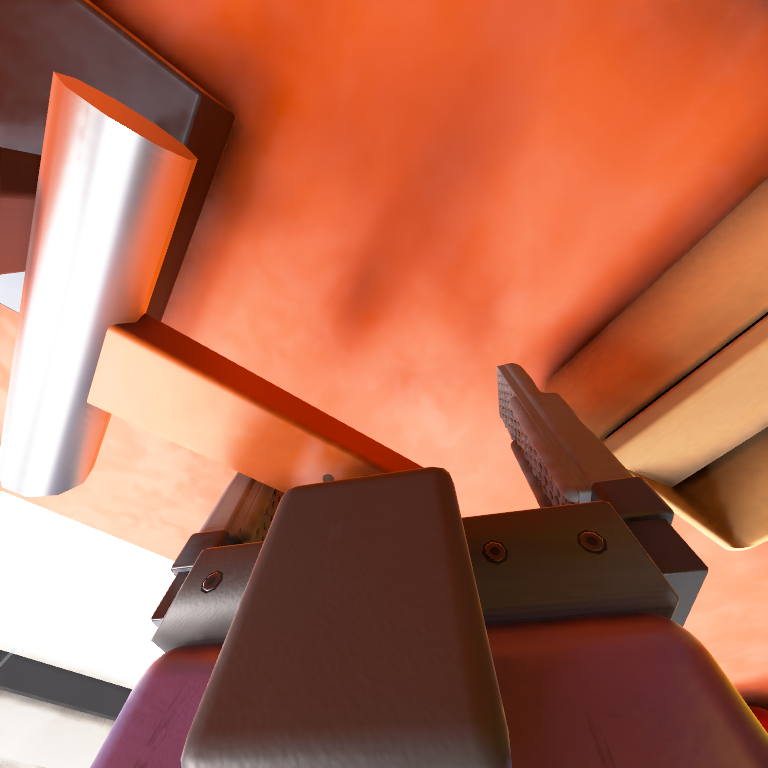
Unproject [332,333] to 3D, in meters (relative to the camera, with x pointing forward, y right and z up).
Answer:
(0.190, -0.031, 0.031)

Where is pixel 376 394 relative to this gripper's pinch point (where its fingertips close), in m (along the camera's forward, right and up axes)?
(0.051, -0.014, 0.005)

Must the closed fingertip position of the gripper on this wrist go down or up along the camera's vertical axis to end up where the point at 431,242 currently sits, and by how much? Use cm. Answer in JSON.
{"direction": "up", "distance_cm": 8.7}

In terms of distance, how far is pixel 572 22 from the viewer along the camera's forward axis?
0.415 ft

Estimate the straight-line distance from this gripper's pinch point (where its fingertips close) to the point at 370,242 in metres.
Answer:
0.089

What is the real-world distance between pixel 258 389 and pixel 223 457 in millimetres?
26

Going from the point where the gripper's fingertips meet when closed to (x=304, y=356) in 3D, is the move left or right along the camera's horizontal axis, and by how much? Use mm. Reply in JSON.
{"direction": "left", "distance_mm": 59}

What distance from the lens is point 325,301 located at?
0.596 ft

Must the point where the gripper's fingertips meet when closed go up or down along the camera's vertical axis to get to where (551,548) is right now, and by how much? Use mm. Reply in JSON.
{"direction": "down", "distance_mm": 19}

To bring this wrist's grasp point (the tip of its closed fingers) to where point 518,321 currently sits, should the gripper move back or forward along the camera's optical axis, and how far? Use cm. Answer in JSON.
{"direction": "forward", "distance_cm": 2.5}

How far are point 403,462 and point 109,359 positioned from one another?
9.4 cm

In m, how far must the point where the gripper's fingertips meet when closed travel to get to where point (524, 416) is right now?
0.063

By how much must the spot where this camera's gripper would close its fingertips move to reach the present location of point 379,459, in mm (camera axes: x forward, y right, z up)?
(-51, -10, -14)

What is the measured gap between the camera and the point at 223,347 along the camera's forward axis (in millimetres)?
197

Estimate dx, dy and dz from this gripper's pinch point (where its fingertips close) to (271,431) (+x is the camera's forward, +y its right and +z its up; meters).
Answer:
(-0.062, -0.043, -0.003)

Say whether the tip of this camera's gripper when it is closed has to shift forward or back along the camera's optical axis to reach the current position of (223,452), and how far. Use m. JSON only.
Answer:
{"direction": "back", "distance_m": 0.057}

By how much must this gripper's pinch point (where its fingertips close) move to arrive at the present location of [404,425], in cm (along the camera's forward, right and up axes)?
(6.1, 0.6, -1.7)

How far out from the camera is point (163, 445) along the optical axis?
0.236 m

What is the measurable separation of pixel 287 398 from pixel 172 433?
36mm

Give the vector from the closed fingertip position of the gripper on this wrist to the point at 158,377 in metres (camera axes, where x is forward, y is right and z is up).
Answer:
(-0.070, -0.072, 0.014)
